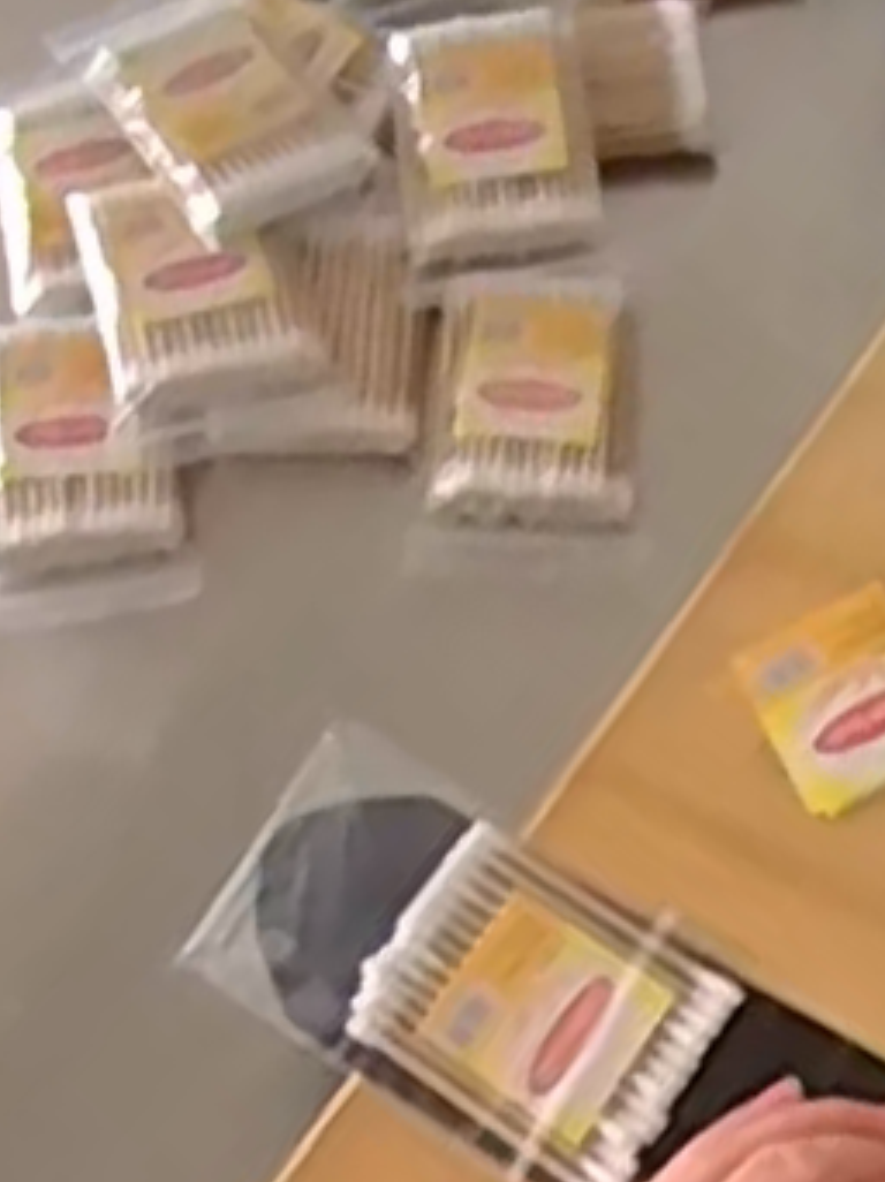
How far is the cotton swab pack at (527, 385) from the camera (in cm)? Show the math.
Edge pixels: (529, 269), (527, 532)
Real size ≈ 7.4 cm
Size in pixels = √((529 − 527)² + (532 − 269)²) = 263 px
Focal length ≈ 2130 px
Distance = focal length × real size ÷ size in pixels = 2130 × 7.4 ÷ 263 = 59.9 cm
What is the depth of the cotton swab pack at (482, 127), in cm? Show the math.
Edge pixels: (472, 16), (512, 260)
Real size ≈ 7.4 cm
Size in pixels = √((512 − 472)² + (260 − 16)²) = 247 px
Distance = focal length × real size ÷ size in pixels = 2130 × 7.4 ÷ 247 = 63.8 cm
